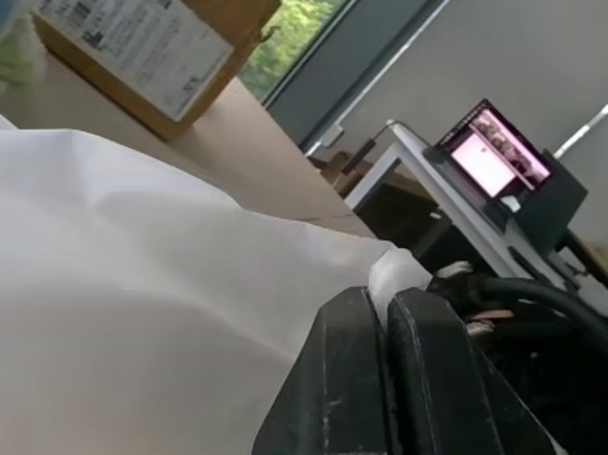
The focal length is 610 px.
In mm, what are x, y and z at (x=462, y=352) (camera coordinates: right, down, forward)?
(19, 15, 70)

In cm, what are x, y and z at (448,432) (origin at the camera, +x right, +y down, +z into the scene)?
(1.5, 2.1, 6.0)

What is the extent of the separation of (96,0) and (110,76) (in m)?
0.051

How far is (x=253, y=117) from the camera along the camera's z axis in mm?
653

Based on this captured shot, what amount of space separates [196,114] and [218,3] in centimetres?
8.6

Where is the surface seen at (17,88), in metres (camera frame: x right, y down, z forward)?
(-0.175, -0.085, 0.379)

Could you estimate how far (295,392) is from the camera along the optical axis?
6.9 cm

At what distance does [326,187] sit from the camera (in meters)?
0.657

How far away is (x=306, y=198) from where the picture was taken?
587mm

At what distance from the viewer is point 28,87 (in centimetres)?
38.8

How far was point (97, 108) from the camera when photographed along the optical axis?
43.4 centimetres

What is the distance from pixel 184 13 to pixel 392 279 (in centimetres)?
37.7

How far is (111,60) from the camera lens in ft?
1.458

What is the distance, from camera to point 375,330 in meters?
0.077

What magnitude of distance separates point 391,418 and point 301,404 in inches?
0.40

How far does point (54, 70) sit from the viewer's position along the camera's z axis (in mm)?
430
